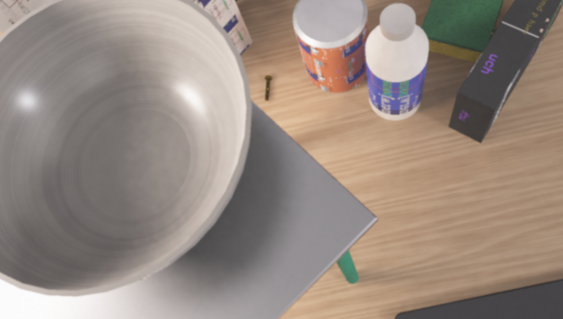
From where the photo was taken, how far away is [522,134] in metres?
0.598

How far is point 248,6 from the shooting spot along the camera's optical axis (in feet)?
2.324

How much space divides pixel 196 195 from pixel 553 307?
376 millimetres

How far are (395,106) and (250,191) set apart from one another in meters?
0.295

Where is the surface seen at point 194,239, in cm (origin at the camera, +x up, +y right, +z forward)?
(-3.8, -4.1, 26.9)

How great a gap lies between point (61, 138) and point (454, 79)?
0.433m

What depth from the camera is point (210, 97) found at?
34.4 centimetres

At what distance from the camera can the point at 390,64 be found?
51.8 centimetres

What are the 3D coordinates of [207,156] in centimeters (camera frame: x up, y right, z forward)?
(0.2, -4.5, 34.5)

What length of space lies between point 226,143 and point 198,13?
0.075 m

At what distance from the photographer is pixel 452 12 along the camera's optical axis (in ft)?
2.044

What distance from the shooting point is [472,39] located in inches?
23.96

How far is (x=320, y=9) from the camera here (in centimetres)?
56.1

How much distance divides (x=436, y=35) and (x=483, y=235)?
0.713 feet

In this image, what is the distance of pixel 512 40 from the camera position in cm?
53.7

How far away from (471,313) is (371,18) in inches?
13.64

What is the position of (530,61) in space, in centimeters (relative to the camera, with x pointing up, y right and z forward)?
(10.6, 27.1, 62.1)

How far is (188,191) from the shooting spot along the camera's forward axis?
341 millimetres
